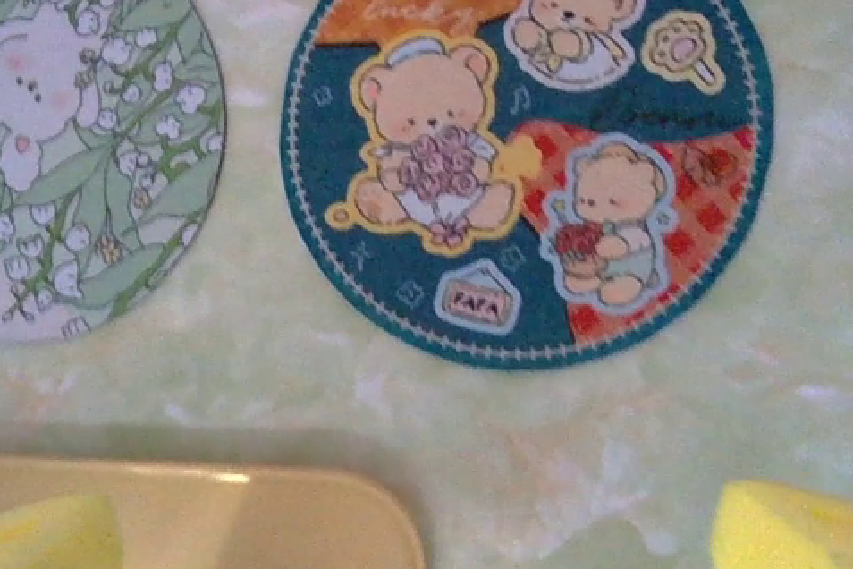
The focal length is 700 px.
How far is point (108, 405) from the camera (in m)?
0.28
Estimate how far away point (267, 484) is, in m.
0.27
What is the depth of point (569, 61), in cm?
26.0
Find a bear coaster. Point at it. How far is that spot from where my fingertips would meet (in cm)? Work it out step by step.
Where the fingertips would meet: at (416, 521), depth ≈ 9.3 cm
Bear coaster: at (528, 126), depth ≈ 26.2 cm
Forward = object depth - fingertip depth = 26.2 - 9.3 = 16.9 cm
Right of the fingertips ≈ 4.5 cm
Down from the fingertips ≈ -8.2 cm
Total distance = √(forward² + right² + down²) = √(16.9² + 4.5² + (-8.2)²) = 19.3 cm
